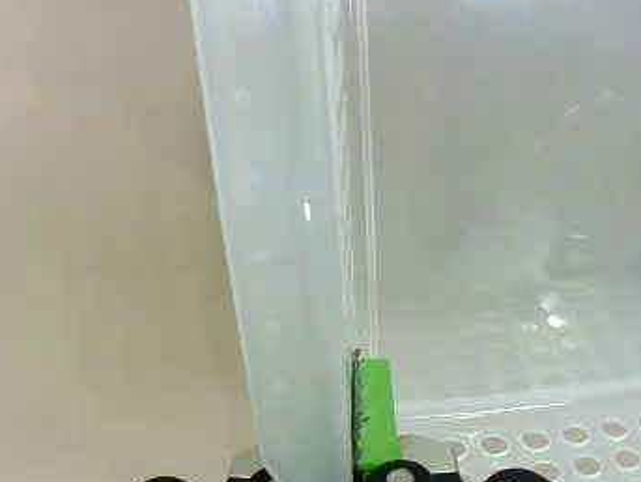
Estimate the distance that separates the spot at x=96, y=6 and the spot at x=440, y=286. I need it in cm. 13.1cm
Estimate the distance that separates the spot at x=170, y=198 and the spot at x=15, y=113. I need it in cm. 5.4cm
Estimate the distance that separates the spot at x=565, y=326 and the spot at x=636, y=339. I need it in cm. 2.8cm
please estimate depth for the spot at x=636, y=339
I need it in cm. 21.6cm
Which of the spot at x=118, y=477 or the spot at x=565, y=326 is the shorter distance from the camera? The spot at x=565, y=326
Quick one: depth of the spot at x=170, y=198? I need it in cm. 19.4cm
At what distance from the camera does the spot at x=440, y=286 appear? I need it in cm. 20.8cm
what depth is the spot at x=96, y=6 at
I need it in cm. 16.9cm
